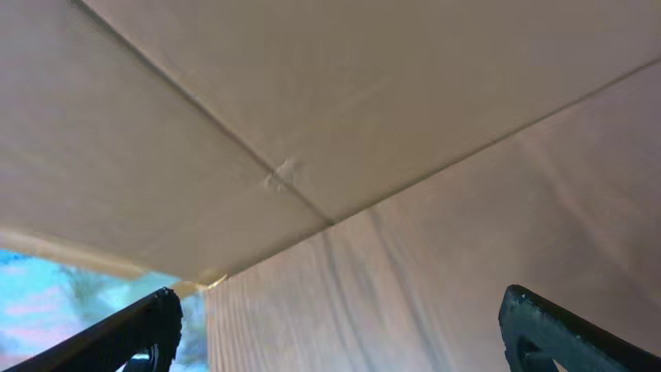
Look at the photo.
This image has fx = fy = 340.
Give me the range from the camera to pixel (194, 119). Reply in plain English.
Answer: The camera is separated from pixel (194, 119) by 9.8 in.
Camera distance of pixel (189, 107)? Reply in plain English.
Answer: The distance between the lens and pixel (189, 107) is 9.4 in.
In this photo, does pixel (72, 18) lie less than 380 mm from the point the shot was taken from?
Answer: yes
